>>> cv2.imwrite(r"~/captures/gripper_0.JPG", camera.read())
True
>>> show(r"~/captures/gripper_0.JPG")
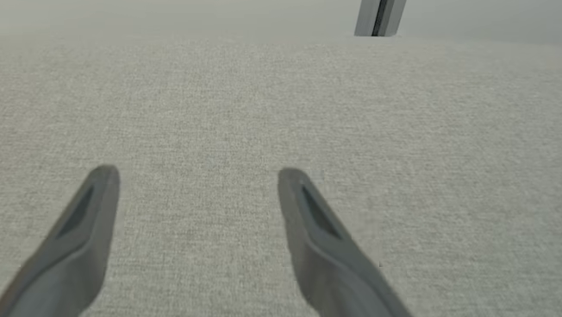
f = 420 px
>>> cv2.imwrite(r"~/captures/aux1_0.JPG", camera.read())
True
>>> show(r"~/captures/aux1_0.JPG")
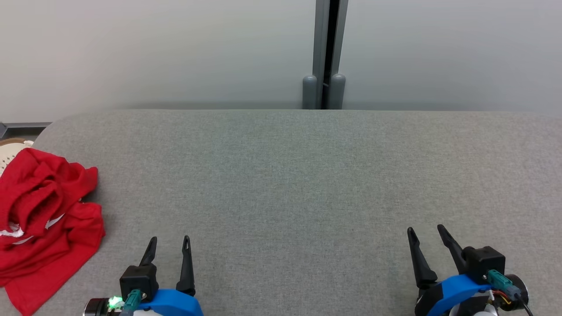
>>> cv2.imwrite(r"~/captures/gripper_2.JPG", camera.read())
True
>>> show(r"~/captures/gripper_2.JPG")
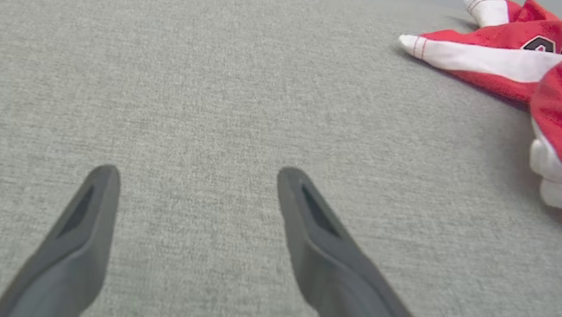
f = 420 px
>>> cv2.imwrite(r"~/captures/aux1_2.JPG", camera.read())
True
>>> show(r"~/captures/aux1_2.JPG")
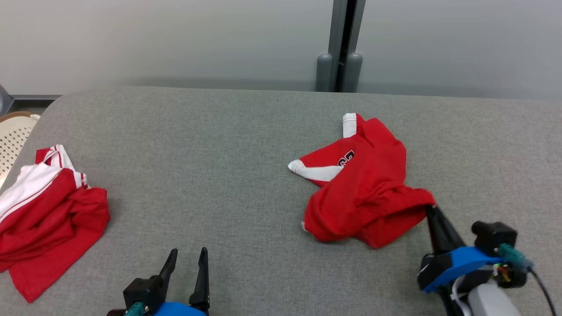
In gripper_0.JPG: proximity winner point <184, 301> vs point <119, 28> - Point <184, 301>.
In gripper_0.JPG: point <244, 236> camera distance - 195 mm.
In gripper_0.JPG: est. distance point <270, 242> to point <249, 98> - 125 mm.
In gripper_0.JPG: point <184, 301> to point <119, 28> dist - 606 mm.
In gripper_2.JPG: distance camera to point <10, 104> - 162 mm.
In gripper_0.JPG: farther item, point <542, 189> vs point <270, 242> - Point <542, 189>.
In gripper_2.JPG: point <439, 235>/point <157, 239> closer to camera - Point <157, 239>.
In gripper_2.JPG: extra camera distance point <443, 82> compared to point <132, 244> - 133 mm.
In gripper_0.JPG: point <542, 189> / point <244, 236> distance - 157 mm.
